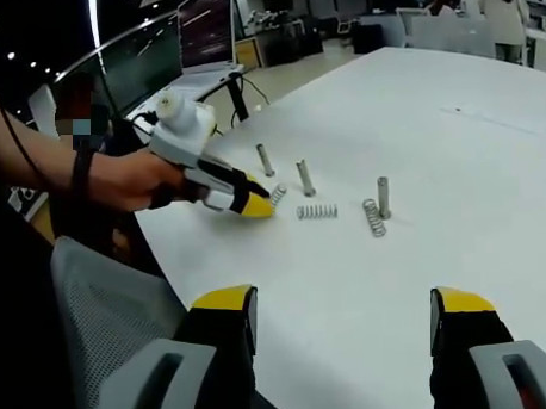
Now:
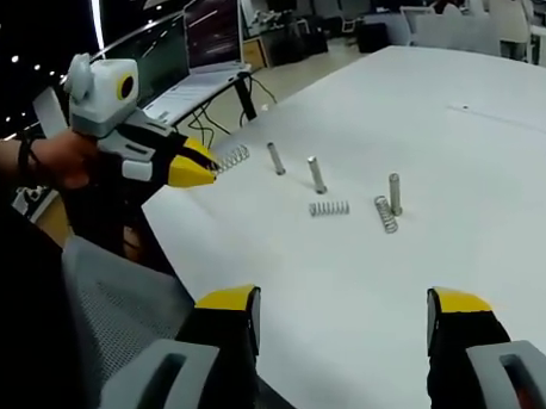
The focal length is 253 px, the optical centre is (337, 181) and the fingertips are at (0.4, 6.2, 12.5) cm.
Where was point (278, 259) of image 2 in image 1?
[268, 261]
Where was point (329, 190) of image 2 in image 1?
[318, 192]
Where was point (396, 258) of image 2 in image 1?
[387, 261]
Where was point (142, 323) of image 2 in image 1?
[130, 325]
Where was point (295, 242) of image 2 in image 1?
[283, 245]
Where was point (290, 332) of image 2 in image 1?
[286, 333]
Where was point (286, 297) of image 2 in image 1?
[279, 300]
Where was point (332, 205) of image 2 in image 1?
[319, 208]
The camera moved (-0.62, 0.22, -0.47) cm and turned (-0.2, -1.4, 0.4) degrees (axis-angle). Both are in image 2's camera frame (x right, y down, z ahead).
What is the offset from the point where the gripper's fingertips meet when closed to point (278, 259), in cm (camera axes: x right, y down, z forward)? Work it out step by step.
Same point in image 1: (268, 261)
Lens distortion: small
Without the rotation = (268, 261) rotated by (0.2, 1.4, -0.4) degrees = (275, 260)
Shift in x = 275 − 278 = -3 px, too small to triangulate
Depth by eye ≈ 28.8 cm
Right of the camera ≈ -7.1 cm
Down from the camera ≈ 9.3 cm
Offset = (right, down, depth) − fingertips = (-7.1, 9.3, 28.8) − (0.4, 6.2, 12.5) = (-7.5, 3.1, 16.3) cm
Between the fingers? no
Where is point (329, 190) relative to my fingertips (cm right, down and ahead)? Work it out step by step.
Same point in image 1: (318, 192)
Lens distortion: small
Without the rotation = (318, 192) rotated by (0.2, 1.4, -0.4) degrees = (324, 191)
Shift in x = 324 − 329 = -5 px, too small to triangulate
Depth by eye ≈ 36.8 cm
Right of the camera = (x − centre x) × depth ÷ focal length = (329 − 337) × 36.8 ÷ 253 = -1.2 cm
Down from the camera = (y − centre y) × depth ÷ focal length = (190 − 181) × 36.8 ÷ 253 = 1.3 cm
Offset = (right, down, depth) − fingertips = (-1.2, 1.3, 36.8) − (0.4, 6.2, 12.5) = (-1.6, -4.9, 24.3) cm
Between the fingers? no
